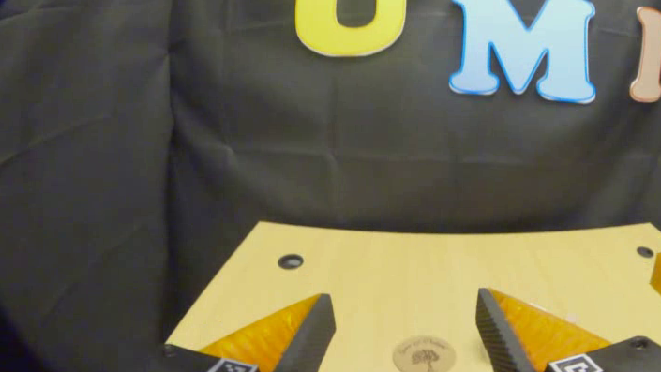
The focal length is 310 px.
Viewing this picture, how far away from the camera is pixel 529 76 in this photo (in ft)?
1.681

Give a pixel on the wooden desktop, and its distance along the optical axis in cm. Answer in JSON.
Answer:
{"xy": [385, 277], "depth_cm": 57.5}

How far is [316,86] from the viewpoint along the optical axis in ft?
2.206

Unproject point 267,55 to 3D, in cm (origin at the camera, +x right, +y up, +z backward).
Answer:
(-17.3, 35.7, -67.5)

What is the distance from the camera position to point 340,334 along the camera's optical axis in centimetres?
44.5

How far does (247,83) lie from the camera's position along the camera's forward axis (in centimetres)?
71.8

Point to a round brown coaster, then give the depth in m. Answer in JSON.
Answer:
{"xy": [424, 356], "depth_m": 0.379}

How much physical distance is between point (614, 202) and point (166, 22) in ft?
4.701

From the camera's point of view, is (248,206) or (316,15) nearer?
(316,15)

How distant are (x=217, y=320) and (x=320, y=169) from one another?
474 millimetres

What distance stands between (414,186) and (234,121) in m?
0.511

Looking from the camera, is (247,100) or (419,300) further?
(247,100)

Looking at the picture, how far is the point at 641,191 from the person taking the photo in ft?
1.521

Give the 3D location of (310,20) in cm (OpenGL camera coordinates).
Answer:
(-6.9, 43.3, -60.5)

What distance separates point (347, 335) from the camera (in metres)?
0.441

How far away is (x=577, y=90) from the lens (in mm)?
488

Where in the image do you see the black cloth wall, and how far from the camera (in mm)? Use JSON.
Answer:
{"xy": [403, 138], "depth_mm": 670}

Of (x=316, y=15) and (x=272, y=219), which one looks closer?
(x=316, y=15)

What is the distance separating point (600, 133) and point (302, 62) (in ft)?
2.557

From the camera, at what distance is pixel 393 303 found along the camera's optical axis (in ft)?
1.661
